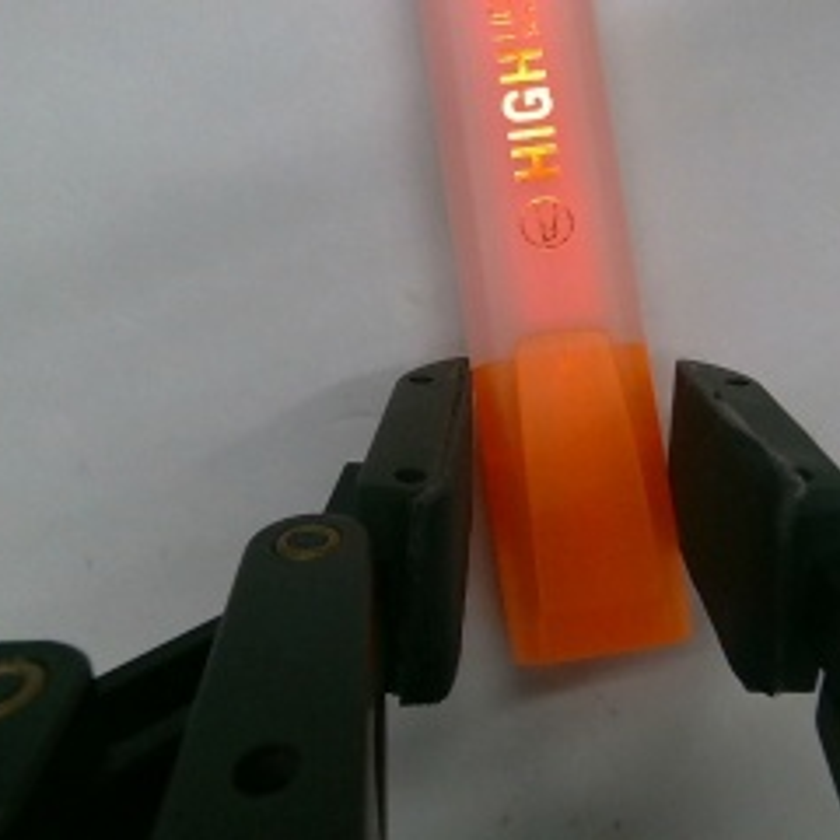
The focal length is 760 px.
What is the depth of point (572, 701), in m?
0.107
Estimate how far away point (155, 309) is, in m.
0.111
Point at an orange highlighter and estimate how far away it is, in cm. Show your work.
Pixel: (565, 393)
Edge pixels: (467, 335), (636, 308)
Span in the image = sqrt((636 - 467)^2 + (335 - 308)^2) = 171 px
Actual span ≈ 2.2 cm
Depth = focal length * actual span / span in the image = 760 * 2.2 / 171 = 9.8 cm
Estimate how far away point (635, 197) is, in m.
0.116
